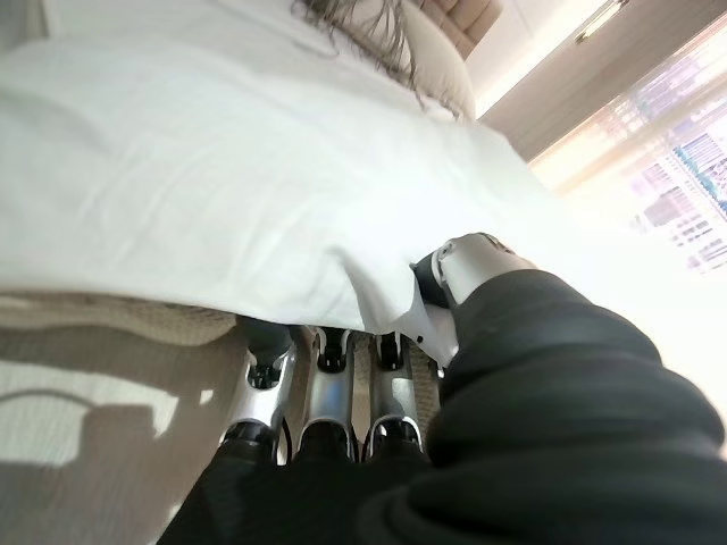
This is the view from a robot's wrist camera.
Q1. Point (596, 217) is how far from the camera?
A1. 2.59 m

Q2. depth from camera for point (554, 178)
A2. 2.78 m

Q3. Measure how far point (596, 217) and point (554, 178) are from each other.
A3. 0.44 m

